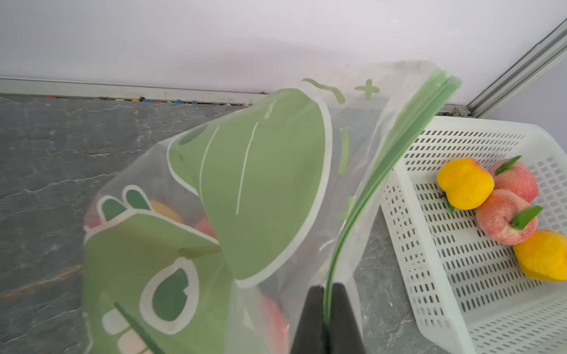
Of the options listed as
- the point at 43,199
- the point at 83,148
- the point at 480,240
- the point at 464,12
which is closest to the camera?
the point at 43,199

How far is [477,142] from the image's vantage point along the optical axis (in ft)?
1.19

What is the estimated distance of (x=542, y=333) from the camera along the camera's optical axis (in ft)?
0.85

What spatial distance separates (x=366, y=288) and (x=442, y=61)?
38.4cm

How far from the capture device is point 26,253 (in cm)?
26.6

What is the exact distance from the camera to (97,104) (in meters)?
0.34

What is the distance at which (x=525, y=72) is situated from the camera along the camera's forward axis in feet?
1.42

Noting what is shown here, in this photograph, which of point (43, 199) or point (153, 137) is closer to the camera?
point (43, 199)

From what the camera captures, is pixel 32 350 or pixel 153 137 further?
pixel 153 137

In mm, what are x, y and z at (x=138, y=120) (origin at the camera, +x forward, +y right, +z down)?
(340, -173, -66)

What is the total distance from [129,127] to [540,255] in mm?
564

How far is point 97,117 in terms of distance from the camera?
0.33 metres

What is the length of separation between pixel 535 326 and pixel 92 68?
612mm

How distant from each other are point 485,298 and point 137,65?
0.55 metres

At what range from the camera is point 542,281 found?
14.27 inches

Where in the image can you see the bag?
(266,180)

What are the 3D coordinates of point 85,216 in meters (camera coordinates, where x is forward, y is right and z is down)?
(0.276, -0.182, 0.033)

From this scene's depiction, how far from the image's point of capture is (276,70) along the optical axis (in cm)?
39.1
